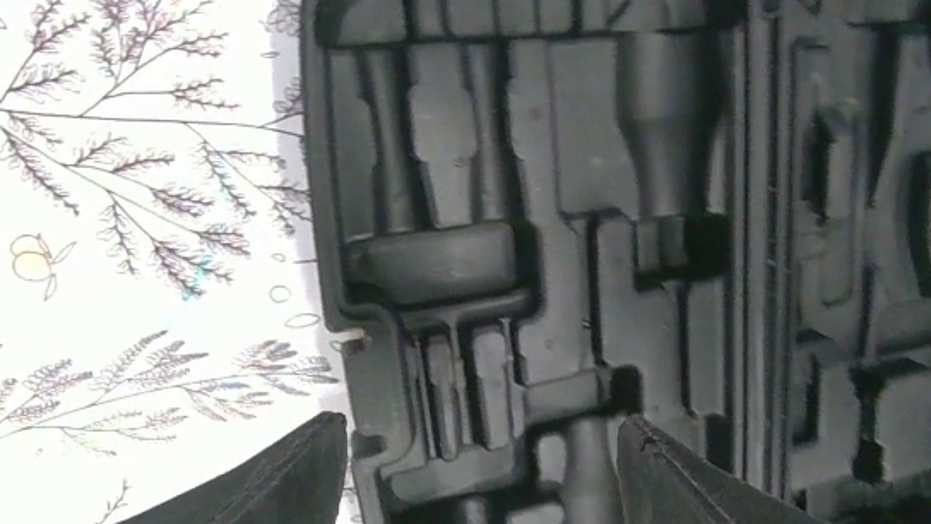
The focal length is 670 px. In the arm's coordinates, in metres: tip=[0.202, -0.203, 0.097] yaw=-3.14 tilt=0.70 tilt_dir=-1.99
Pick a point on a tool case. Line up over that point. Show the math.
Tool case: at (630, 175)
Where the gripper would land: (418, 363)
Error right in the picture ≈ 0.075 m
Error up in the picture ≈ 0.057 m
Picture right, in the arm's axes = (cos(yaw), sin(yaw)) = (cos(-3.14), sin(-3.14)) = (-1.000, -0.002)
Picture up, in the arm's axes = (-sin(yaw), cos(yaw)) = (0.002, -1.000)
Move = error right · picture right + error up · picture up = 0.075 · (-1.000, -0.002) + 0.057 · (0.002, -1.000) = (-0.075, -0.057) m
Target = tip + move = (0.202, -0.203) + (-0.075, -0.057) = (0.127, -0.260) m
Distance to move = √((-0.075)² + (-0.057)²) = 0.094 m
Lined up to begin with (within 0.02 m)? 0.094 ≥ 0.02, so no
